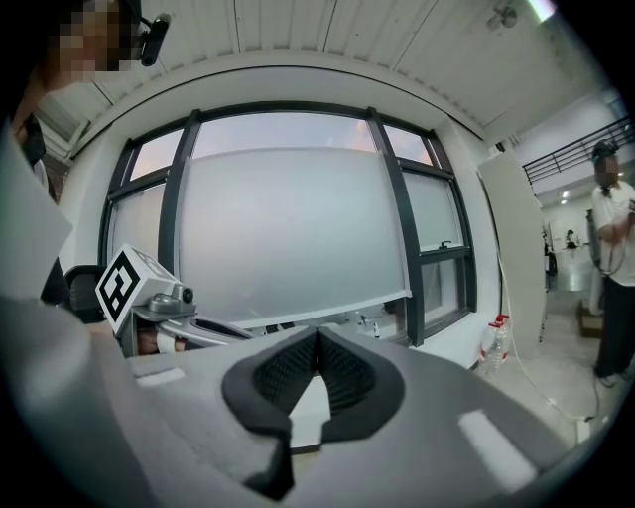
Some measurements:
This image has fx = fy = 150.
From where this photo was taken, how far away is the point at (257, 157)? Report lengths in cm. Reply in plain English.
The distance from the camera to the point at (257, 157) is 93.5 cm.
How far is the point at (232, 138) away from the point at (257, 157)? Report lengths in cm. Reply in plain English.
The distance from the point at (232, 138) to the point at (257, 157) is 34.6 cm.
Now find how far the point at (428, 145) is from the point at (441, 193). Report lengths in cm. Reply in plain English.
Straight-line distance, the point at (441, 193) to the point at (428, 145): 75.2 cm.
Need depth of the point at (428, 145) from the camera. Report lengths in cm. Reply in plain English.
In this image, the depth of the point at (428, 145) is roughly 139.0 cm.
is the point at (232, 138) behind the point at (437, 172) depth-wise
no
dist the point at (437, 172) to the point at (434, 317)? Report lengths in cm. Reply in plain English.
As the crow flies, the point at (437, 172) to the point at (434, 317) is 144.2 cm.
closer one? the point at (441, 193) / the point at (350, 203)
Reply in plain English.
Measured from the camera, the closer of the point at (441, 193) and the point at (350, 203) is the point at (350, 203).
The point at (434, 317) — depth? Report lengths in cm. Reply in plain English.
The image puts the point at (434, 317) at a depth of 116.3 cm.
